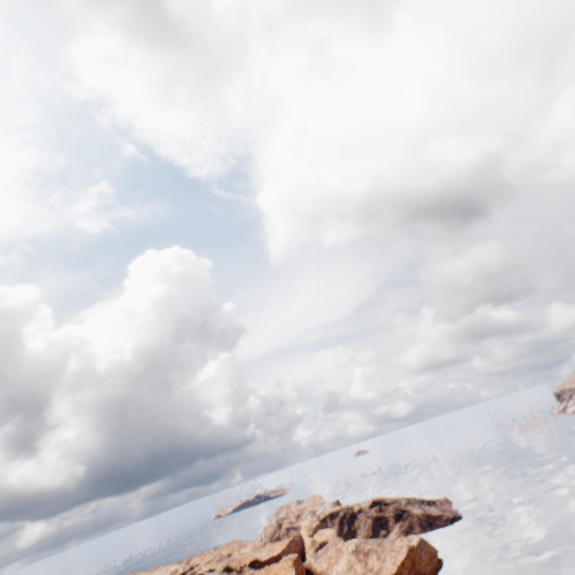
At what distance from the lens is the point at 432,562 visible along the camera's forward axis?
82.0 m

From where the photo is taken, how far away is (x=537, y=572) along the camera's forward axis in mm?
73532

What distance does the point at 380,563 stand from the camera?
8181 cm

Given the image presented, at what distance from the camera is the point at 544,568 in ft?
243

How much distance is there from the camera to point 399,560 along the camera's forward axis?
78350 mm

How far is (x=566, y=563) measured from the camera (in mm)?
73720
